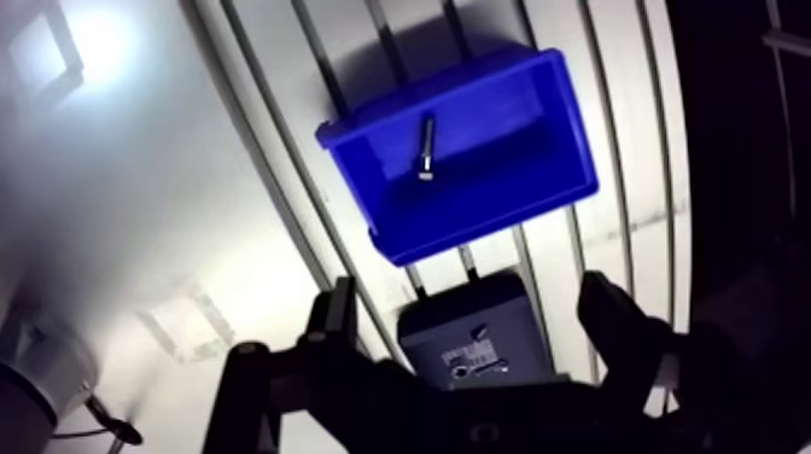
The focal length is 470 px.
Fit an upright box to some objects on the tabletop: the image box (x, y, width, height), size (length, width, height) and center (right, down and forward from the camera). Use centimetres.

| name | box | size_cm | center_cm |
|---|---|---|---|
| blue plastic bin | [316, 46, 283, 220] | [16.2, 10.7, 7.1] | [3.6, -5.4, 31.5] |

